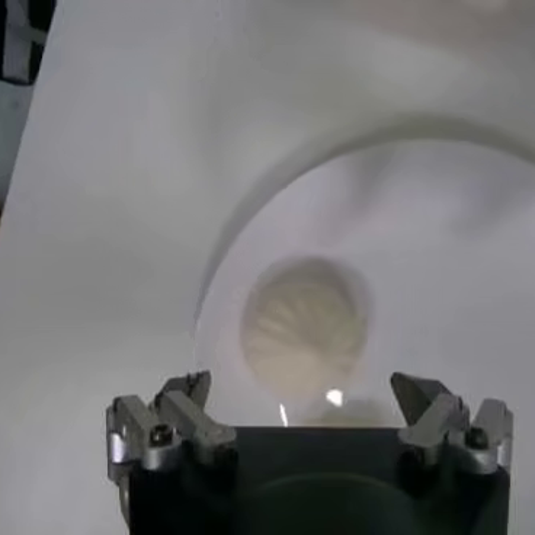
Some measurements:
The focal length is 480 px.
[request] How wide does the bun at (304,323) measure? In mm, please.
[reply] About 87 millimeters
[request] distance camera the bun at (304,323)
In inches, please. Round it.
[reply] About 13 inches
